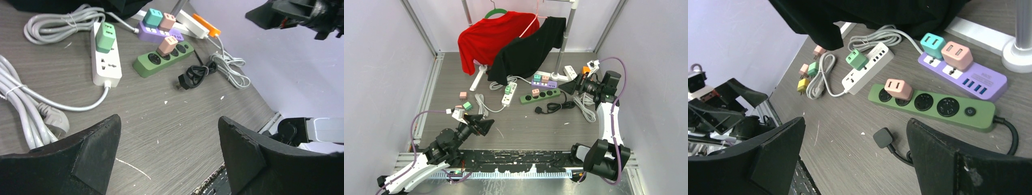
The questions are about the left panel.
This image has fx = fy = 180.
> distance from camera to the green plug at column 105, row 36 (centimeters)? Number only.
32.5
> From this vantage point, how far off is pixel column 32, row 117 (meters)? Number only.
0.216
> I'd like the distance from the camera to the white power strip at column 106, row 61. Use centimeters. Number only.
35.0
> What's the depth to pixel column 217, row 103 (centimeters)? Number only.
53.5
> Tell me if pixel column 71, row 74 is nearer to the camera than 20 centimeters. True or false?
False
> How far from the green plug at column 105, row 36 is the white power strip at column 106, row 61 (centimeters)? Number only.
4.8
